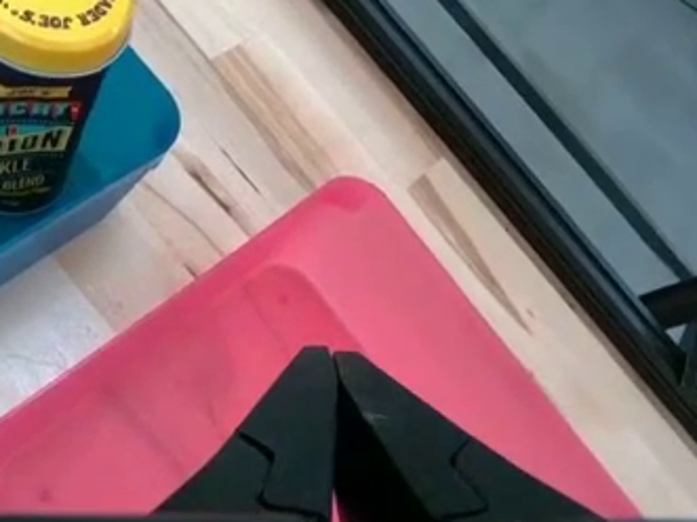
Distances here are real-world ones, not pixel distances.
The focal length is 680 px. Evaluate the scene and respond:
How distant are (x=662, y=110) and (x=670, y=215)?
396 mm

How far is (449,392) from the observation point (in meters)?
0.313

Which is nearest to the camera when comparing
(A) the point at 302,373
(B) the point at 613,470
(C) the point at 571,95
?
(A) the point at 302,373

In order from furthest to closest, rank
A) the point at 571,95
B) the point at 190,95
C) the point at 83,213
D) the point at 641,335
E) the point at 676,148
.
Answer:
the point at 676,148, the point at 571,95, the point at 641,335, the point at 190,95, the point at 83,213

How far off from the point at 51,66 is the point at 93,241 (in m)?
0.109

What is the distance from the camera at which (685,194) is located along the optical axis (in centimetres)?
215.6

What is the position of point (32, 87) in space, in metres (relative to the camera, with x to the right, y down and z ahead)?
(-0.094, -0.052, 0.194)

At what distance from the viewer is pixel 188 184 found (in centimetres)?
31.5

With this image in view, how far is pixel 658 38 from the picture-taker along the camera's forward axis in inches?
95.63

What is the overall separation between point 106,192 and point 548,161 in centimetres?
178.6

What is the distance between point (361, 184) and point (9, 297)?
0.477 ft

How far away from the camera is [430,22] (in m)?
1.889

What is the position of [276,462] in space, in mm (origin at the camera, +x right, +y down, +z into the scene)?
(-7, 20, 68)

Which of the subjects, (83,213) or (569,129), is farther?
(569,129)

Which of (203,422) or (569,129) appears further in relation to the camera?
(569,129)

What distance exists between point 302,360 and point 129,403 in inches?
7.43

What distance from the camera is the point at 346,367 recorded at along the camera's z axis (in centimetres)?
9.8

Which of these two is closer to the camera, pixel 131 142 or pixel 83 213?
pixel 83 213

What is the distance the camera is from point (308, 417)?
0.259 feet

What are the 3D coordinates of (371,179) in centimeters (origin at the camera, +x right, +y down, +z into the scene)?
(1.1, -4.4, 37.5)

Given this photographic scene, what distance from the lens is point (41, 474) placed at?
0.784 ft

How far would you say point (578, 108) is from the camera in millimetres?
2054

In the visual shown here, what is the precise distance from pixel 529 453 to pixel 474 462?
25.0 centimetres
